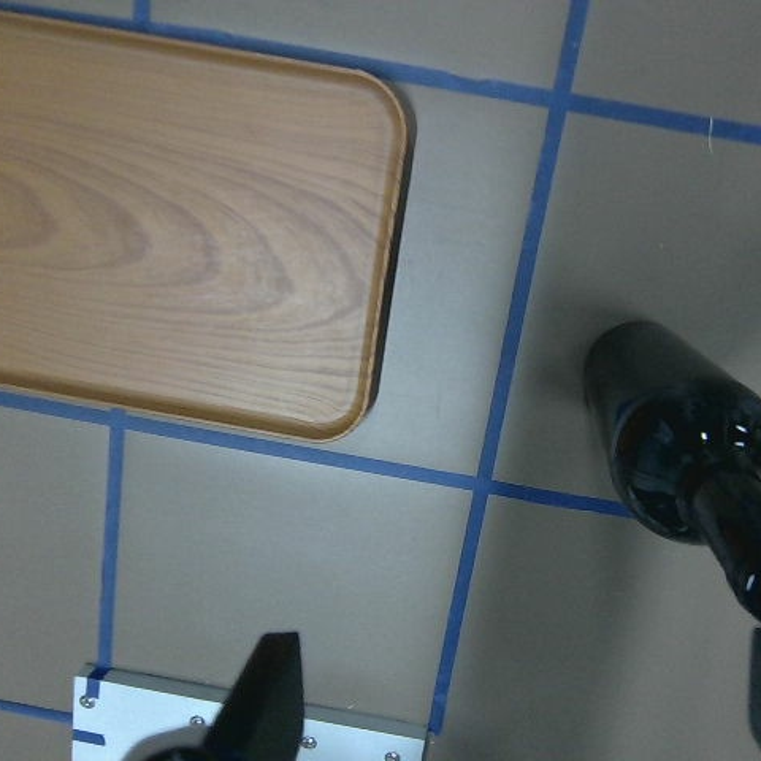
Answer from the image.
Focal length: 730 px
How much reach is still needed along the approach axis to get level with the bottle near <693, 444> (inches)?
5.0 in

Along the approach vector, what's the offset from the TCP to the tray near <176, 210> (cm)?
29.6 cm

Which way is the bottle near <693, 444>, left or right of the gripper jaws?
right

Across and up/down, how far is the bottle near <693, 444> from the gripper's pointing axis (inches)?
right 3.0 in; up 0.8 in

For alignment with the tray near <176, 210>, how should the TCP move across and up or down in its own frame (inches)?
left 7.3 in; up 5.2 in

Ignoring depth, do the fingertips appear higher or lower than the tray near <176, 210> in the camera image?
lower

